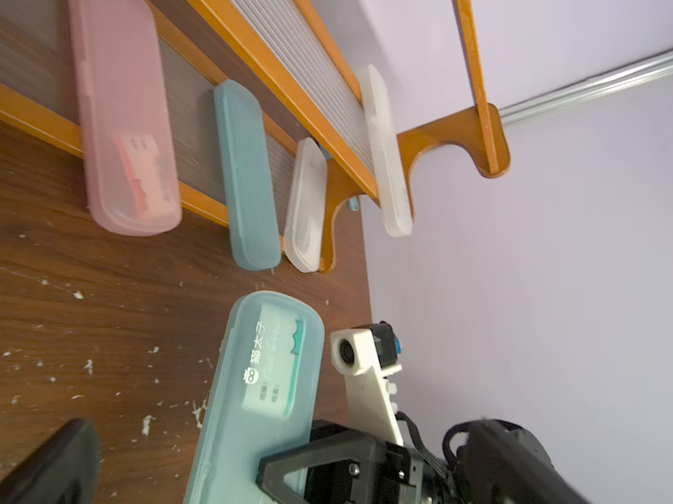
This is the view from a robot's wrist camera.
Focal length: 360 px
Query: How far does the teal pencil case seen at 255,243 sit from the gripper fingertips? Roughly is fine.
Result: 32 cm from the fingertips.
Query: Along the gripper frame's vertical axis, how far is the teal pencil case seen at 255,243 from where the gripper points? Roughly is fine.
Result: The gripper's vertical error to the teal pencil case seen at 255,243, expressed in its own frame, is 11 cm down.
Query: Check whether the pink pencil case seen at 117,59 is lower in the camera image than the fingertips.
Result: No.
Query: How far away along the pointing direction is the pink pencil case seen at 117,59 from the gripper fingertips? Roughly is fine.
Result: About 27 cm, forward only.
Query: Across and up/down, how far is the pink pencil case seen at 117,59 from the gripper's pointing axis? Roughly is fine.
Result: Move the gripper 15 cm to the left and 7 cm up.
